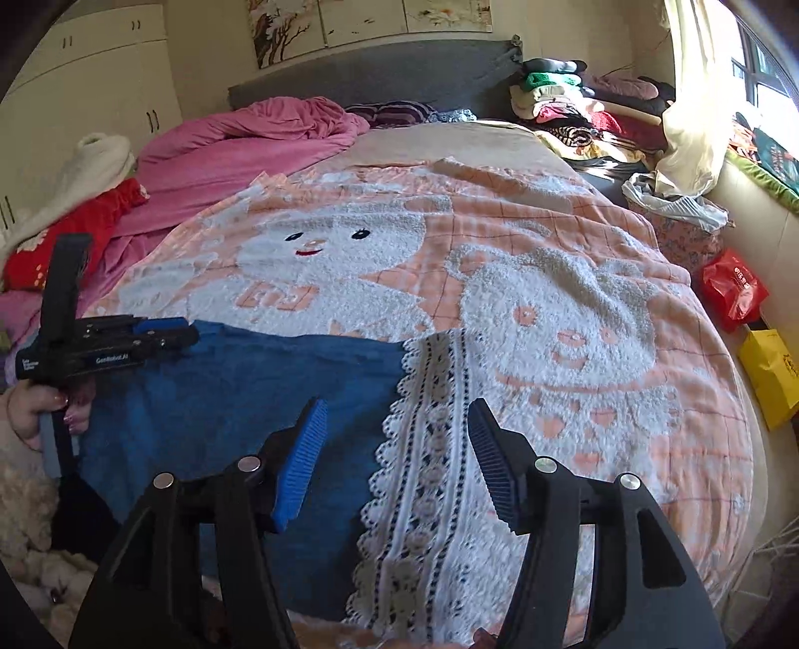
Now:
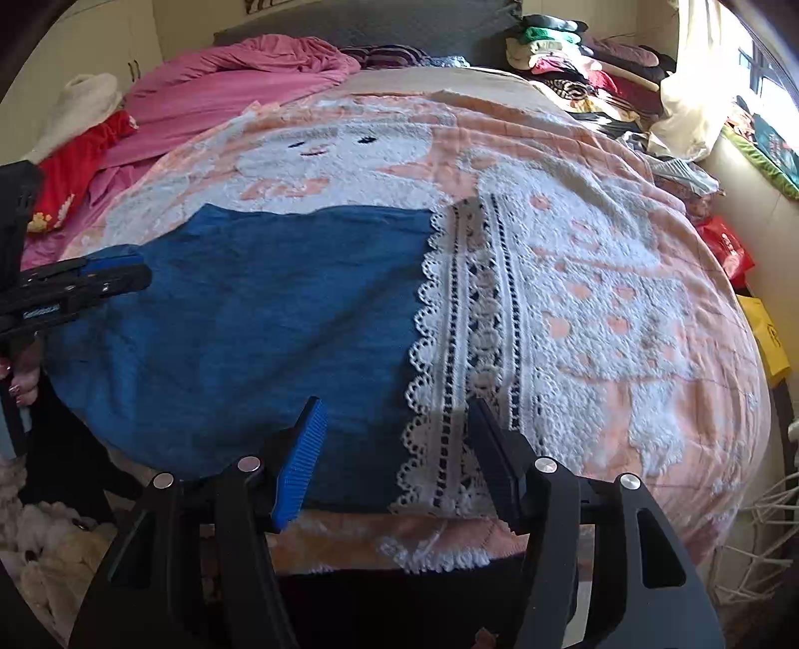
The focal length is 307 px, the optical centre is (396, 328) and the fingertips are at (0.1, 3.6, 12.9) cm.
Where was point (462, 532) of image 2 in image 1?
[399, 645]
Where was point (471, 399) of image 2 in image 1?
[406, 554]
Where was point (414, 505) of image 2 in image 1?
[355, 626]
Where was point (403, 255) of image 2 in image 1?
[370, 402]
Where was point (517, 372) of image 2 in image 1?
[448, 539]
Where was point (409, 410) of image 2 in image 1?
[358, 554]
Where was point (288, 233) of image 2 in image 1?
[270, 366]
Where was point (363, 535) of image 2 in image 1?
[329, 631]
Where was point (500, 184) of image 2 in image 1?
[484, 295]
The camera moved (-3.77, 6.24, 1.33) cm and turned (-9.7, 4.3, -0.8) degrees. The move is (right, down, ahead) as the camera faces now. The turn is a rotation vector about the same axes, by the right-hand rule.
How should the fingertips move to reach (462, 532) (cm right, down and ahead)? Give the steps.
Same point in image 1: (399, 645)
Lens distortion: too large to triangulate
Estimated depth ≈ 10.9 cm
Right of the camera ≈ 2.9 cm
Down from the camera ≈ 8.9 cm
From the fingertips = (right, down, depth) - fingertips = (2.9, 8.9, 10.9) - (0.1, 3.6, 12.9) = (2.8, 5.3, -2.0) cm
Would closing now pinch that exact spot? no
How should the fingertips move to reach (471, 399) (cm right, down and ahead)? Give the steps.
Same point in image 1: (406, 554)
Lens distortion: large, but it has little effect on this depth
Corrected for the turn = (406, 554) rotated by (9.7, -4.3, 0.8) degrees = (381, 482)
Shift in x = 381 - 471 = -90 px
Pixels from centre = 381 - 396 = -15 px
Depth = (focal length × move right - pixels from centre × move ahead) / shift = (307 × (-3.77) - (-15) × 1.33) / (-90) = (-1157.39 - (-19.95)) / (-90) = -1137.44 / (-90) = 12.6 cm
Right of the camera ≈ 3.2 cm
Down from the camera ≈ 3.1 cm
From the fingertips = (right, down, depth) - fingertips = (3.2, 3.1, 12.6) - (0.1, 3.6, 12.9) = (3.1, -0.5, -0.3) cm
Would closing now pinch that exact spot? maybe
